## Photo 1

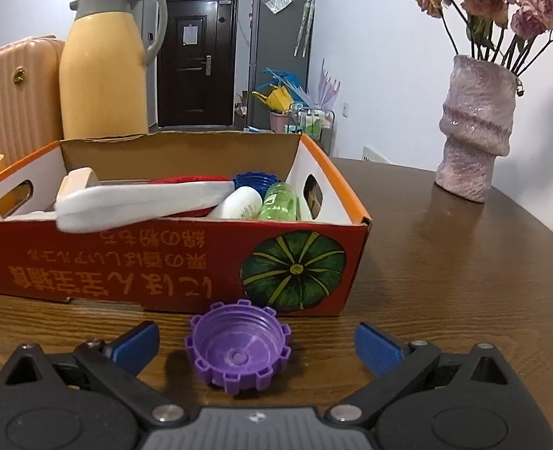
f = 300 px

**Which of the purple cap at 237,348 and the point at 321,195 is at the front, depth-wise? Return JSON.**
{"estimate": "purple cap at 237,348"}

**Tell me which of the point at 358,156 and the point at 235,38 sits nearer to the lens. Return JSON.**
{"estimate": "point at 358,156"}

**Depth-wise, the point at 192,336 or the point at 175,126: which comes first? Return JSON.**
{"estimate": "point at 192,336"}

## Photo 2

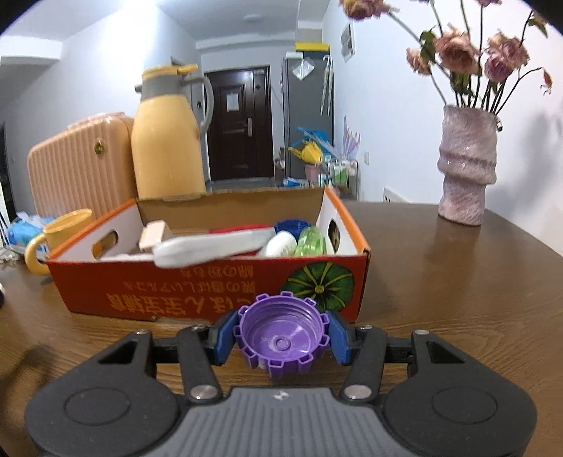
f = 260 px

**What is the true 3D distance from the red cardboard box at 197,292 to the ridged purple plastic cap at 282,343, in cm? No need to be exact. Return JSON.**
{"estimate_cm": 10}

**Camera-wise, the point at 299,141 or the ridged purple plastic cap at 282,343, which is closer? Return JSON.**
{"estimate": "ridged purple plastic cap at 282,343"}

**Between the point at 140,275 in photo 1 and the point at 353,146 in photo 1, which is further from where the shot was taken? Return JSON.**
{"estimate": "point at 353,146 in photo 1"}

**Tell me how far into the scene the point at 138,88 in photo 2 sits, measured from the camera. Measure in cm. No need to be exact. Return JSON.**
{"estimate_cm": 38}

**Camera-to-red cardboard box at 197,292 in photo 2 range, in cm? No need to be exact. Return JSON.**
{"estimate_cm": 20}

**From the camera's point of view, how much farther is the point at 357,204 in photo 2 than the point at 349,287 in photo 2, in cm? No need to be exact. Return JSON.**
{"estimate_cm": 34}

